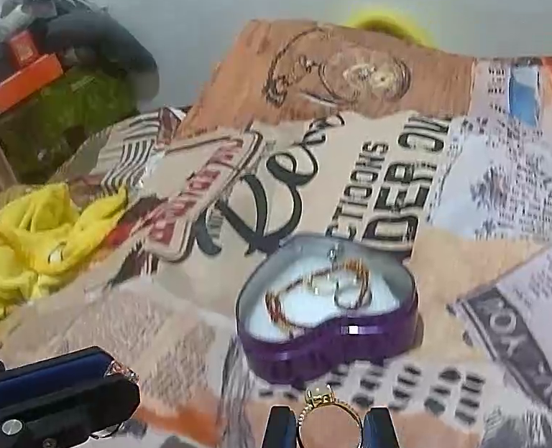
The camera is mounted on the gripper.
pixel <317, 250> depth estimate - 29.2 cm
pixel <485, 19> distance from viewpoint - 118.9 cm
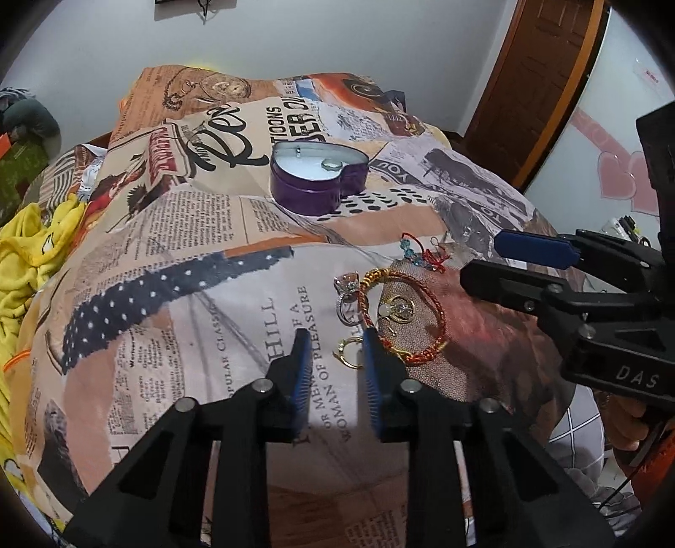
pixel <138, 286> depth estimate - 12.1 cm
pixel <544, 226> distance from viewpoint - 29.2 cm
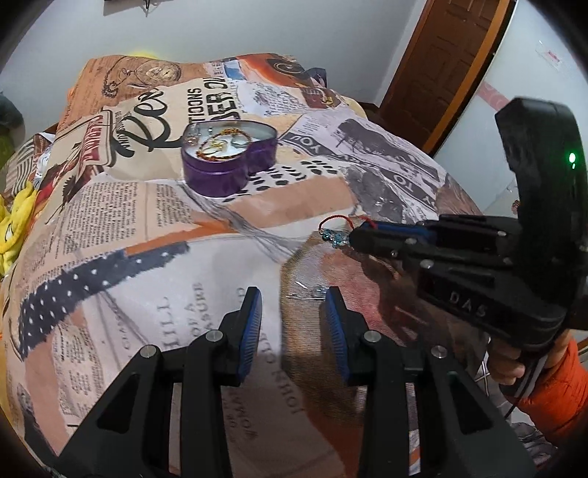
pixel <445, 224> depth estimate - 13.5 cm
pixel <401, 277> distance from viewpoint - 16.7 cm
